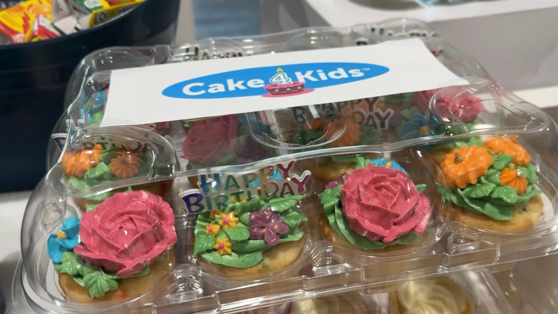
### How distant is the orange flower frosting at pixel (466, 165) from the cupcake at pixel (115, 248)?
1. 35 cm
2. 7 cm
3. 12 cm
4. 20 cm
4. 20 cm

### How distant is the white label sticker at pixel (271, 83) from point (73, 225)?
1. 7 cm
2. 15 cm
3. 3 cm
2. 15 cm

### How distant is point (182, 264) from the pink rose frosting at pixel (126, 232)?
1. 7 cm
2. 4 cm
2. 4 cm

